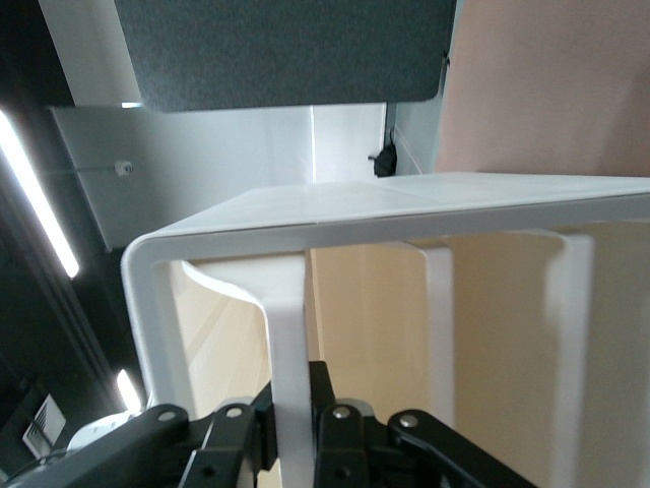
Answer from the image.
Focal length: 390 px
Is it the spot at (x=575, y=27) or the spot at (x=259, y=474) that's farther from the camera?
The spot at (x=575, y=27).
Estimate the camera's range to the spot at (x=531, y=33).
36.7 centimeters.
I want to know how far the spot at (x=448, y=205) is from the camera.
17.6 centimeters.
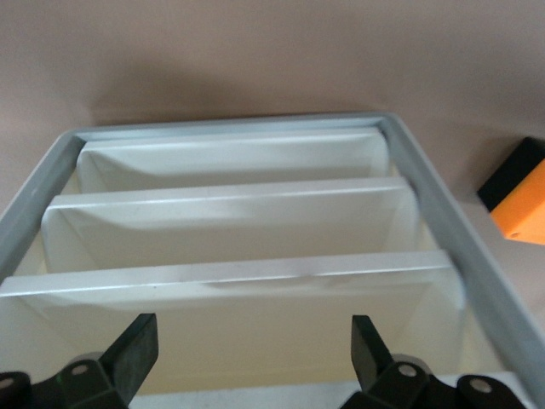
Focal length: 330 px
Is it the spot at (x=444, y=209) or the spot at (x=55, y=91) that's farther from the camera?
The spot at (x=55, y=91).
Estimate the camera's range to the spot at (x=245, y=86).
26.8 centimeters.
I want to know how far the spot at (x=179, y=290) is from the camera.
18.1 centimeters.
